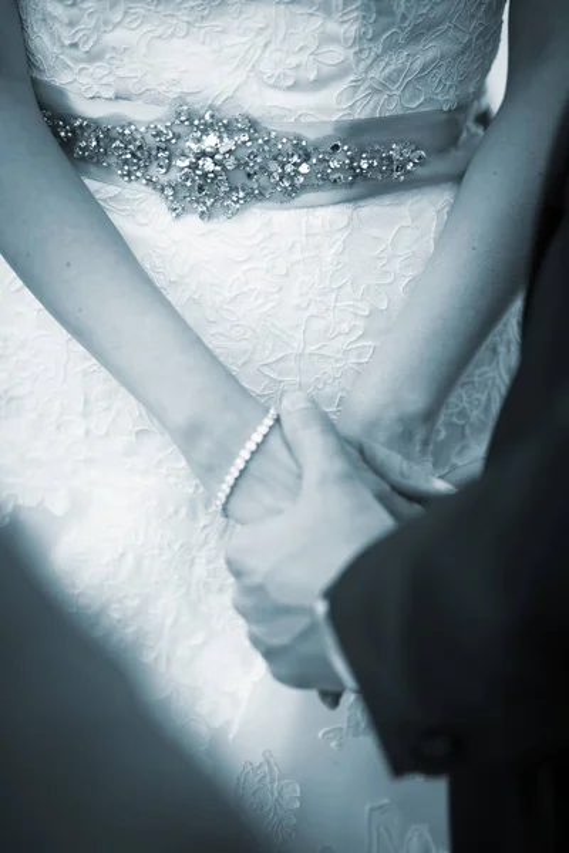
300 millimetres: is the pearl bracelet seen at <245, 458> farther than that from the camera? yep
1000 millimetres: is the beaded sash seen at <252, 154> farther than that from the camera? nope
1000 millimetres: is the point at <289, 63> farther than that from the camera? nope
300 millimetres: is the point at <212, 81> farther than that from the camera? yep
900 millimetres: is the point at <168, 76> farther than that from the camera? nope
600 millimetres: is the point at <211, 697> farther than that from the camera? yep
Using depth, how far is the pearl bracelet seen at <245, 458> from the beaded sash seen at <252, 154>, in mm? 183 millimetres
Can you measure the point at <289, 63> to the point at <212, 81>, in mm? 45 millimetres
